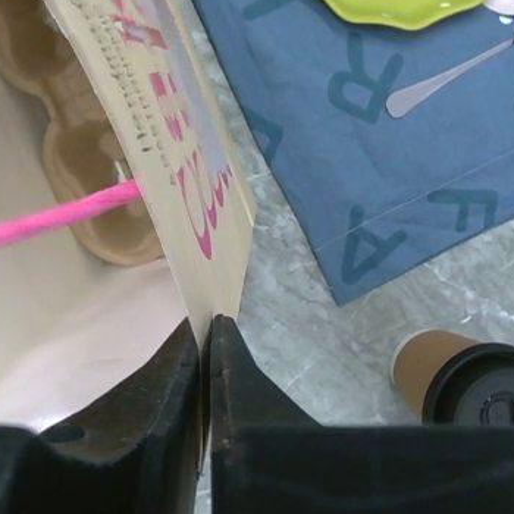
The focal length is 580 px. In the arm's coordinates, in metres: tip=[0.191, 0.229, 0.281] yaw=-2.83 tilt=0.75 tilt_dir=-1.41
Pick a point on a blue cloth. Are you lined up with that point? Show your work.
Blue cloth: at (385, 191)
Spot straight below the gripper: (173, 232)
Offset right in the picture ≈ 0.158 m
Offset up in the picture ≈ 0.029 m
Picture right, in the arm's axes = (cos(yaw), sin(yaw)) = (cos(-2.83), sin(-2.83)) = (-0.952, -0.307)
Picture up, in the arm's axes = (-sin(yaw), cos(yaw)) = (0.307, -0.952)
Move = offset right * picture right + offset up * picture up = 0.158 * (-0.952, -0.307) + 0.029 * (0.307, -0.952) = (-0.142, -0.076) m
Target = tip + move = (0.191, 0.229) + (-0.142, -0.076) = (0.049, 0.153) m
Length of the move = sqrt((-0.142)^2 + (-0.076)^2) = 0.161 m
Lined up (within 0.02 m)? 0.161 >= 0.02, so no
